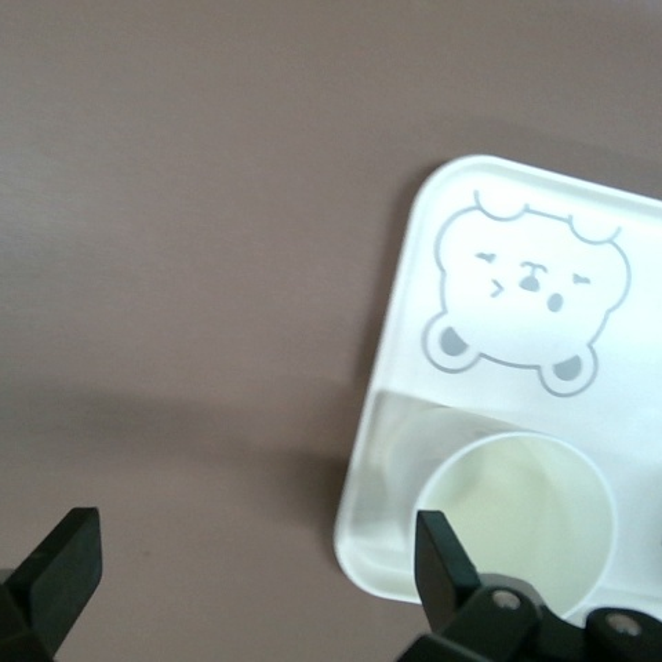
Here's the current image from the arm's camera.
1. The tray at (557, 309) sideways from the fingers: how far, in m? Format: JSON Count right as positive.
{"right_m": 0.144}
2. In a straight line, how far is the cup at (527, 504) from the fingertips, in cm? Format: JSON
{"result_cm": 16.4}
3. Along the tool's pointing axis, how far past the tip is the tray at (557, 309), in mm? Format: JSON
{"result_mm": 110}
